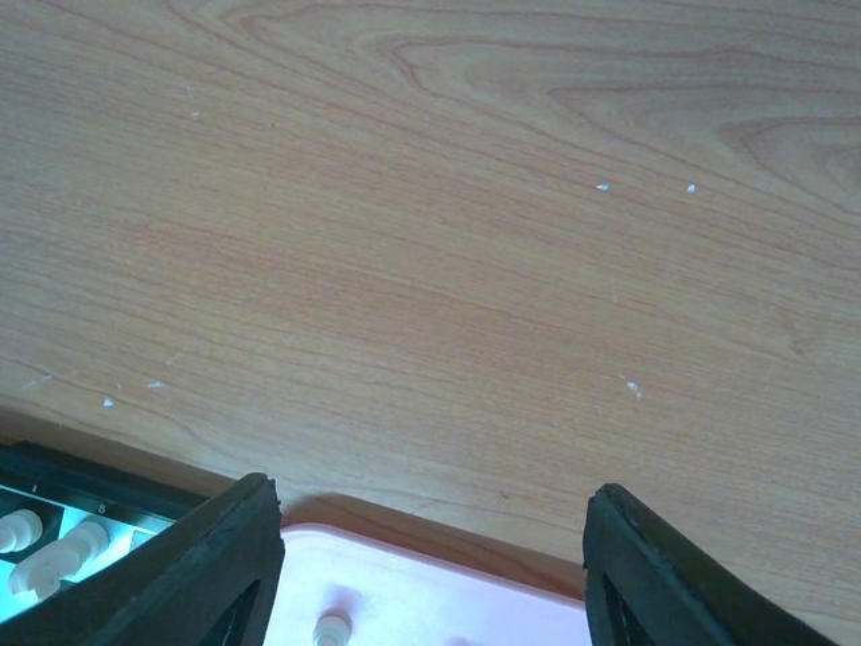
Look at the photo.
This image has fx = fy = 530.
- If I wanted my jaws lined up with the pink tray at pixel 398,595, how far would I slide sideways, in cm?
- Left: 1.7 centimetres
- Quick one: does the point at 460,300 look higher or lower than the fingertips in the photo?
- Higher
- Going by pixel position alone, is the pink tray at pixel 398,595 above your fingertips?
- No
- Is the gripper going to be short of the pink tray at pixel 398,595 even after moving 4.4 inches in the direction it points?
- No
